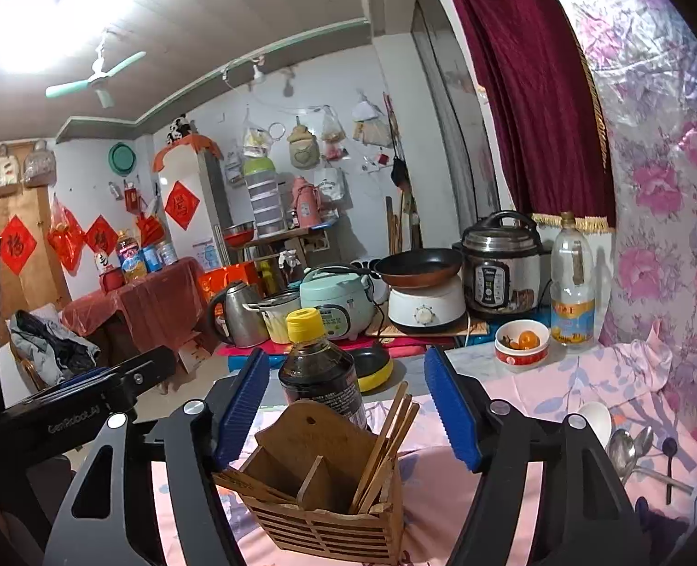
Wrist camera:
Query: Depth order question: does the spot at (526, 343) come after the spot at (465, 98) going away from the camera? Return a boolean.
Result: false
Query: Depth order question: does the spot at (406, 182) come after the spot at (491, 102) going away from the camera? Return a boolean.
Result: true
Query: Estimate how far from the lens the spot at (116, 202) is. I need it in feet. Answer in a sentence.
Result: Relative to the camera, the spot at (116, 202) sits at a depth of 6.5 feet.
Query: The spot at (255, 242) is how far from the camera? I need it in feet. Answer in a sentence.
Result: The spot at (255, 242) lies at roughly 6.6 feet from the camera.
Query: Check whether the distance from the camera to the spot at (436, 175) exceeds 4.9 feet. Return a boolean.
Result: true
